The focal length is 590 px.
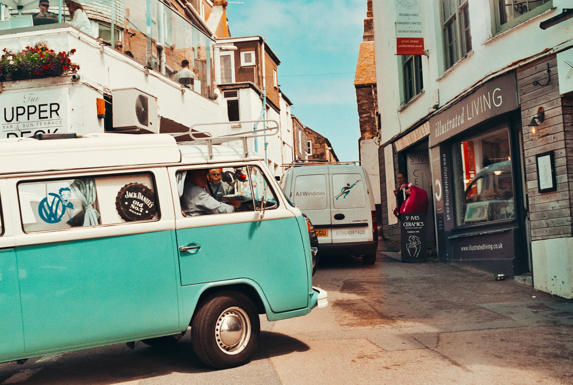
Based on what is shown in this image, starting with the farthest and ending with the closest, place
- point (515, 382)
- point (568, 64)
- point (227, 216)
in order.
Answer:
point (568, 64) → point (227, 216) → point (515, 382)

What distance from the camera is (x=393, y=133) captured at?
18.0 m

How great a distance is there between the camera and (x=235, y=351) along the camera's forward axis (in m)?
5.57

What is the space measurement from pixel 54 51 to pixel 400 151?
991 cm

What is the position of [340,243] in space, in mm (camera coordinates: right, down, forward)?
(1147, 1075, 12469)

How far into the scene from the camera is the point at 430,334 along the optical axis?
21.5ft

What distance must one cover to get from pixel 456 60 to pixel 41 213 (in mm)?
10209

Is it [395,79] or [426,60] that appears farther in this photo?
[395,79]

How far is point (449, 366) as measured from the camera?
5234 mm

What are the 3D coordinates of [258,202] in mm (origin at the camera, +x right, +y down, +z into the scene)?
(-281, 98, 5793)

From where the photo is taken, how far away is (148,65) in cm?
1415

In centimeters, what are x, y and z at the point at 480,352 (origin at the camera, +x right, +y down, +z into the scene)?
(188, 155, 567)

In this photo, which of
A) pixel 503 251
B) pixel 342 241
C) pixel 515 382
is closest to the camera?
pixel 515 382

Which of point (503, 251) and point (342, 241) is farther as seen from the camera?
point (342, 241)

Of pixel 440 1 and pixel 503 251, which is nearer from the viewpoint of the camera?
pixel 503 251

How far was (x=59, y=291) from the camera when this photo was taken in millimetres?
4977

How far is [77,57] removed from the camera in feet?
37.0

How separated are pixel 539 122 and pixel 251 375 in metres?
6.28

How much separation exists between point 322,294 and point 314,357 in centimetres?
69

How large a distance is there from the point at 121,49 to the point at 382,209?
1020 centimetres

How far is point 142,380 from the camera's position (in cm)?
530

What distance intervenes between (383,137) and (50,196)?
15344 millimetres

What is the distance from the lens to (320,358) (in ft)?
18.8
